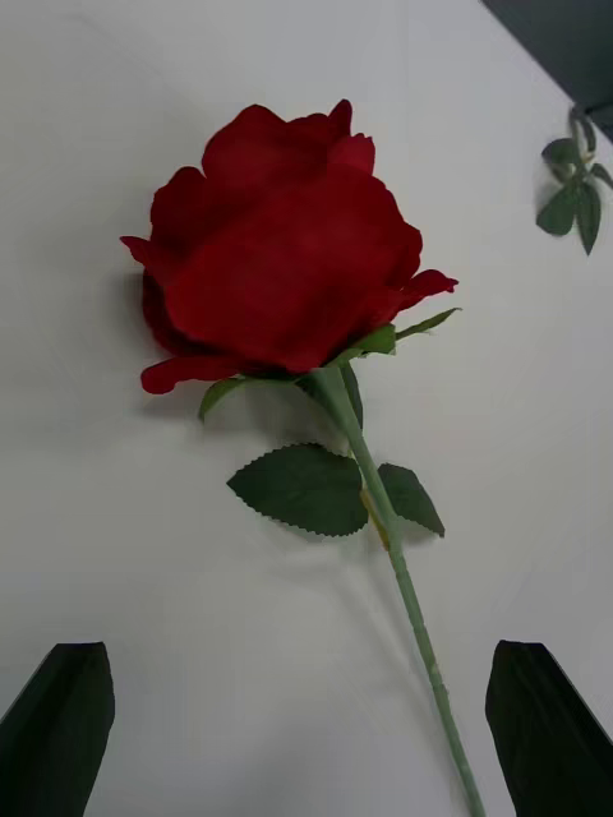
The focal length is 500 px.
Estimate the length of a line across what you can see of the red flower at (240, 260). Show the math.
True size ≈ 7.7 cm
Edge pixels: (144, 315), (380, 182)
Size in the image = sqrt((380 - 144)^2 + (315 - 182)^2) = 271 px
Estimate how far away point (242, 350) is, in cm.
12.8
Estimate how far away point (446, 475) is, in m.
0.249
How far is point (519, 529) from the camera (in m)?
0.292
